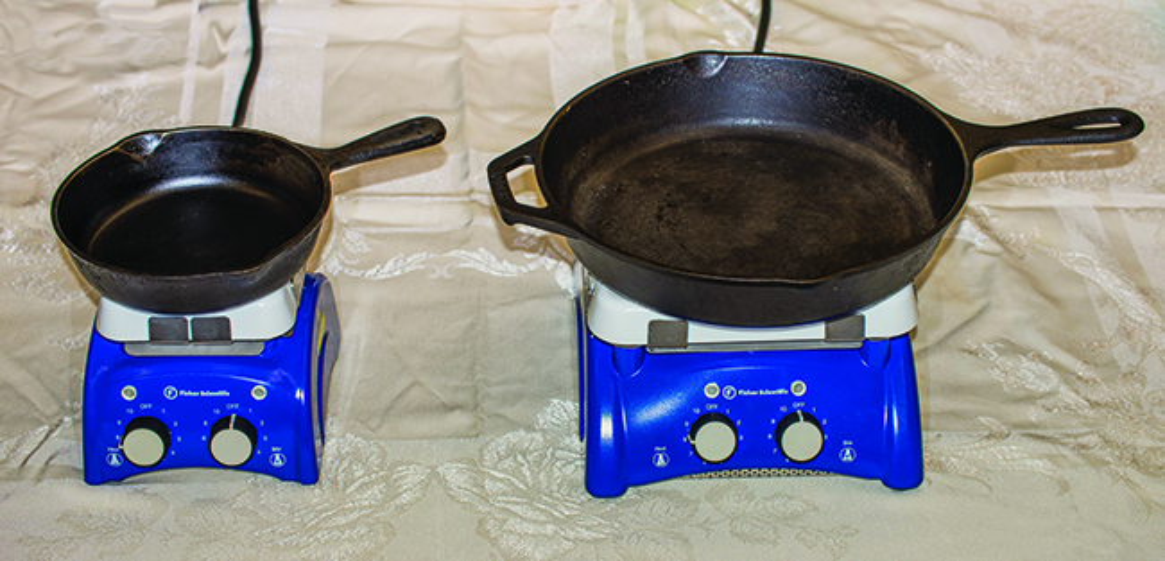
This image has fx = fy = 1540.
<question>Identify the larger of the large skillet handle @ x=1051, y=131 and the white ceramic heating top @ x=655, y=323.</question>
<answer>white ceramic heating top</answer>
<question>From the image, estimate how long the large cast iron skillet @ x=759, y=181 really is. Answer in centimeters.</question>
<answer>40.5</answer>
<question>how long is the small cast iron skillet @ x=207, y=210 actually, not in the image
Answer in centimeters.</question>
<answer>24.2</answer>
<question>Between the large skillet handle @ x=1051, y=131 and the large cast iron skillet @ x=759, y=181, what's the distance in centimeters?</question>
<answer>17.9</answer>
<question>What depth would a depth sensor at the camera report for the large skillet handle @ x=1051, y=131 in centimeters?</question>
<answer>91.5</answer>
